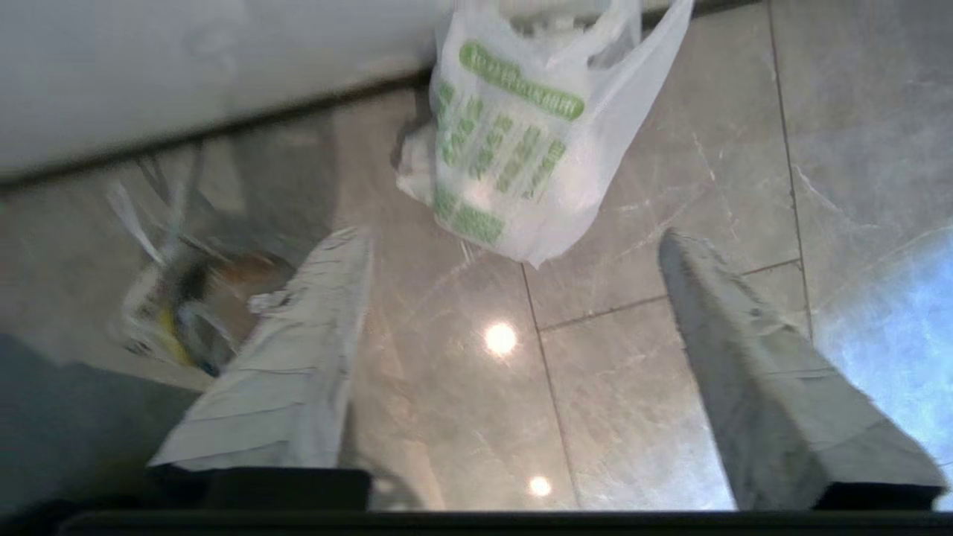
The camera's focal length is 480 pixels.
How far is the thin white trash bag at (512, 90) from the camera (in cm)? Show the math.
Actual size ~ 22.1 cm
Opposite edges: (438, 58), (630, 142)
Size in the image = sqrt((630 - 438)**2 + (142 - 58)**2) = 210 px
Depth = focal length * actual size / size in the image = 480 * 22.1 / 210 = 50.5 cm
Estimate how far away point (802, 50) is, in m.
0.681
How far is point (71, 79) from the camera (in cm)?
34.1
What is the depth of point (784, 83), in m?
0.686
